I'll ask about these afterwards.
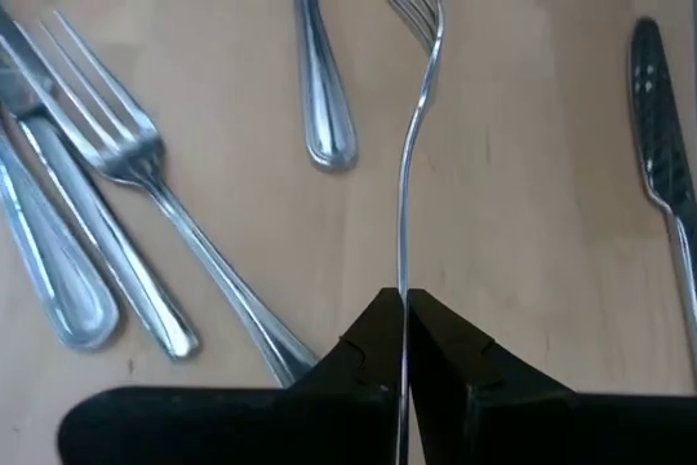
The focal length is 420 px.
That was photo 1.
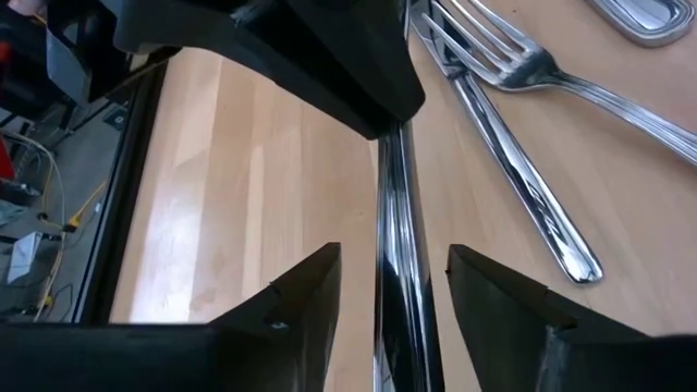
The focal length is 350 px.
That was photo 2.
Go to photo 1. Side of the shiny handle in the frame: left.
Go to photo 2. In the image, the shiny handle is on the right.
